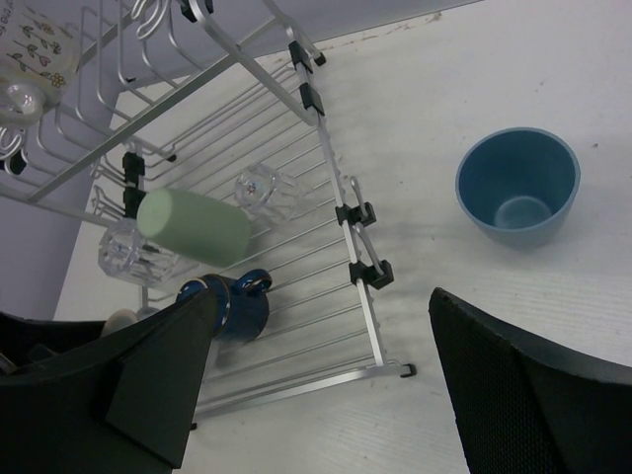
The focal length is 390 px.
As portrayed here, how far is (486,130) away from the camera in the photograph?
0.39 metres

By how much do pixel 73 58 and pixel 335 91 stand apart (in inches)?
11.39

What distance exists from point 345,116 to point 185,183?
28.0 centimetres

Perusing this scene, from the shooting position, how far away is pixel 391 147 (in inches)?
17.35

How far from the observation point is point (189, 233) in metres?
0.39

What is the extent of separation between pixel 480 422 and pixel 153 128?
2.396ft

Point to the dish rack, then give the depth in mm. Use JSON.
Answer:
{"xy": [327, 148], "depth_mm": 397}

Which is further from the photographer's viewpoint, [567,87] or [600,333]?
[567,87]

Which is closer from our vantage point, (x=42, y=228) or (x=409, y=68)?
(x=409, y=68)

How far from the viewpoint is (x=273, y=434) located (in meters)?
0.43

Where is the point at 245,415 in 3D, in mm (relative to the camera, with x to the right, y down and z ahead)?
(-92, 202, 452)

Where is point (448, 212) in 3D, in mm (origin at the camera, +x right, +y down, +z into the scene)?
(125, -30, 390)

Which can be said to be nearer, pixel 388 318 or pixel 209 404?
pixel 388 318

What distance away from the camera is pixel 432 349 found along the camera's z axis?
366 millimetres

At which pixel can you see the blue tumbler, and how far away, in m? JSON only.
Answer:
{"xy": [518, 184], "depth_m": 0.340}

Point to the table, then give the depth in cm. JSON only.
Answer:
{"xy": [494, 79], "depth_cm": 40.0}

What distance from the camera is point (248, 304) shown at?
384 millimetres

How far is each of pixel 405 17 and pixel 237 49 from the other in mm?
283

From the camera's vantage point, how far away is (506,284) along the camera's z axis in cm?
34.8

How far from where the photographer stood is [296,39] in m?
0.44
